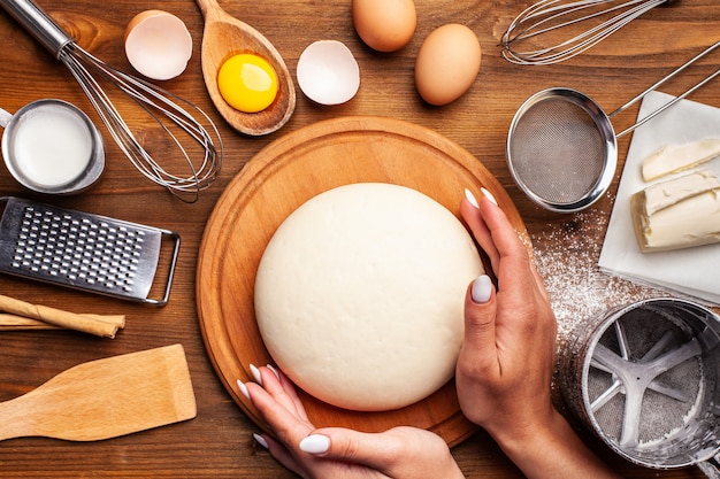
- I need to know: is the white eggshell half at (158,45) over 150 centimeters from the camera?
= nope
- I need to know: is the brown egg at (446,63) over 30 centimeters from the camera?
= yep
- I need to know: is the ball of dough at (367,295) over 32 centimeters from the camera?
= yep
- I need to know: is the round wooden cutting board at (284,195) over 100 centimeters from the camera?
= nope
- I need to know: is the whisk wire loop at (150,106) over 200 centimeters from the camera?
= nope
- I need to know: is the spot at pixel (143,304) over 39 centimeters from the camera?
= yep
